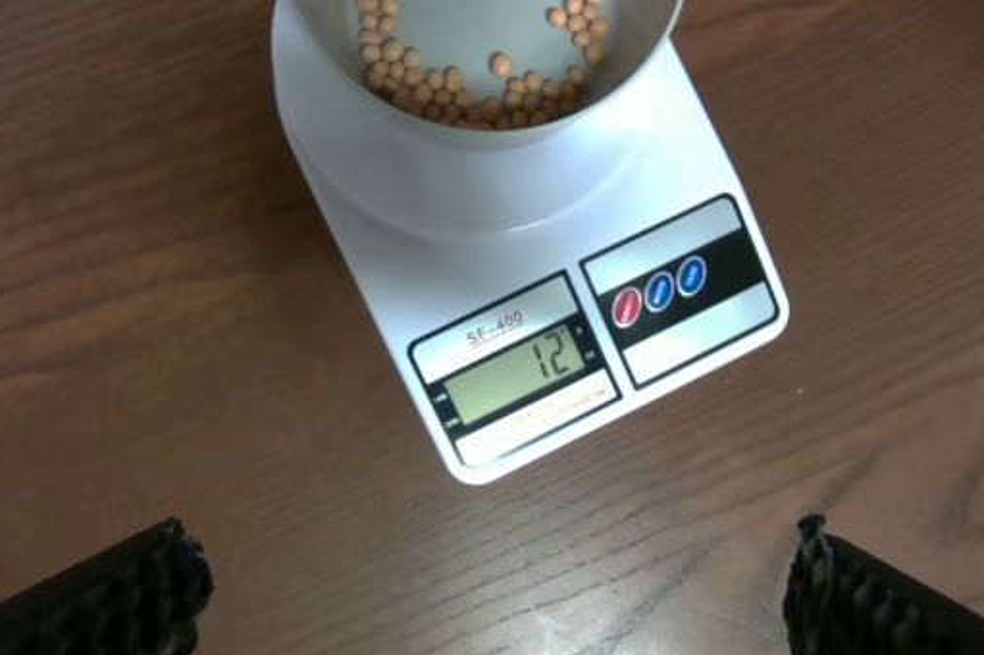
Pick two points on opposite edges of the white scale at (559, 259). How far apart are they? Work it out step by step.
Actual size ≈ 15.0 cm
Edges: (347, 259), (694, 92)
Size in pixels = √((694 - 347)² + (259 - 92)²) = 385 px
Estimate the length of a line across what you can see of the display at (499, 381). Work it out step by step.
Actual size ≈ 5.2 cm
Edges: (454, 403), (576, 345)
Size in pixels = √((576 - 454)² + (403 - 345)²) = 135 px
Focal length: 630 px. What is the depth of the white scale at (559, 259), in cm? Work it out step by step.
Depth = focal length × actual size / size in pixels = 630 × 15.0 / 385 = 24.5 cm
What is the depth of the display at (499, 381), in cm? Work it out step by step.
Depth = focal length × actual size / size in pixels = 630 × 5.2 / 135 = 24.3 cm
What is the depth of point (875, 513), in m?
0.266
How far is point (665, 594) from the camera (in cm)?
25.8
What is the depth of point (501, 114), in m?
0.212
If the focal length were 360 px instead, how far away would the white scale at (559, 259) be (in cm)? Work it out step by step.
Depth = focal length × actual size / size in pixels = 360 × 15.0 / 385 = 14.0 cm
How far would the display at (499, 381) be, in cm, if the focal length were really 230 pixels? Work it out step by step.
Depth = focal length × actual size / size in pixels = 230 × 5.2 / 135 = 8.9 cm
